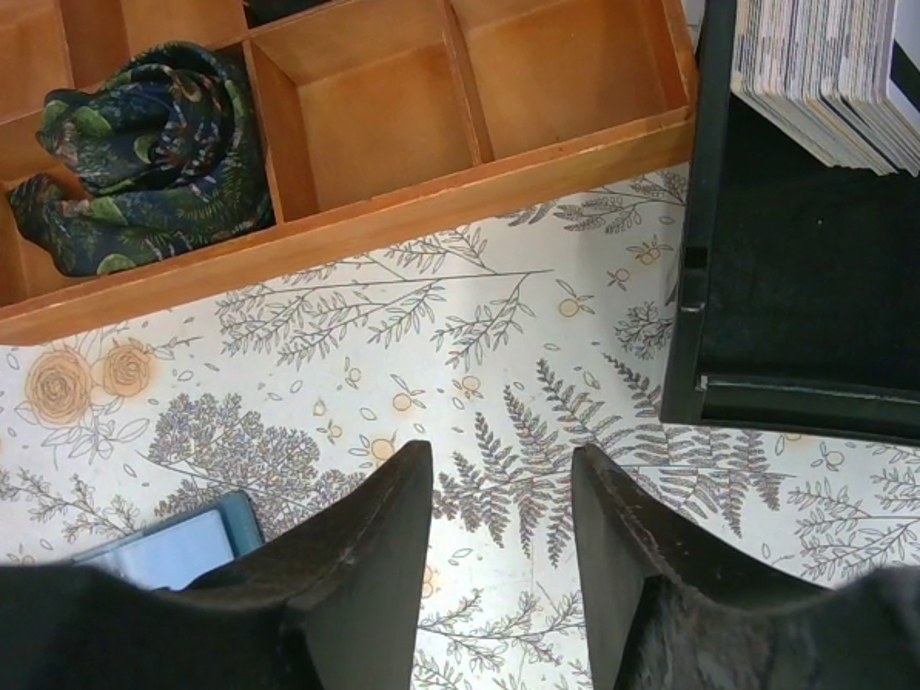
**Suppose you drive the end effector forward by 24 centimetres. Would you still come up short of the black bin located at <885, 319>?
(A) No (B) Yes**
(A) No

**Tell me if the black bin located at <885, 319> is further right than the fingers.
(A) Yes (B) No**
(A) Yes

